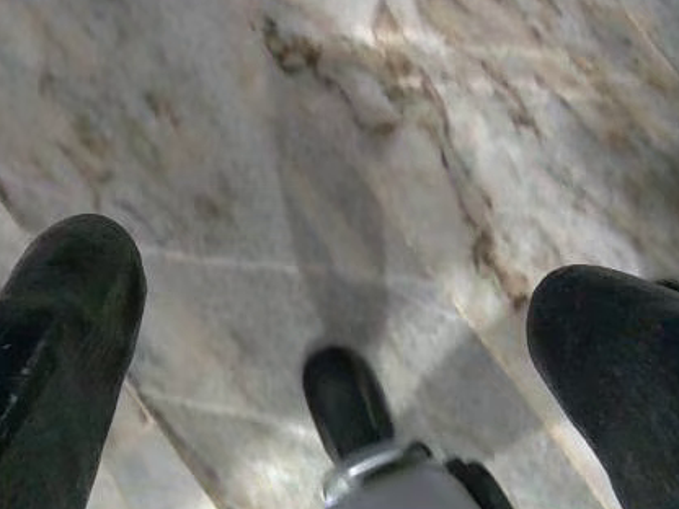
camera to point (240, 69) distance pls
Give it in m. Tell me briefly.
Seen from the camera, point (240, 69) lies at a depth of 0.664m.

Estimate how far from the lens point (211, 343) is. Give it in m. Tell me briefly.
The z-distance from the camera to point (211, 343) is 0.650m.

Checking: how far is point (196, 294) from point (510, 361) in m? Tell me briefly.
The direct distance between point (196, 294) and point (510, 361) works out to 0.313m.

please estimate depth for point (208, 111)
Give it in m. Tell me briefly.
The camera is separated from point (208, 111) by 0.661m.

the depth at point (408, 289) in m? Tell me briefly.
From the viewpoint of this photo, point (408, 289) is 0.659m away.

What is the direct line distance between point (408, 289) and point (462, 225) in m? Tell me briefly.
The straight-line distance between point (408, 289) and point (462, 225) is 0.082m.

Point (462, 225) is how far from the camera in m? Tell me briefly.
Point (462, 225) is at a depth of 0.664m.

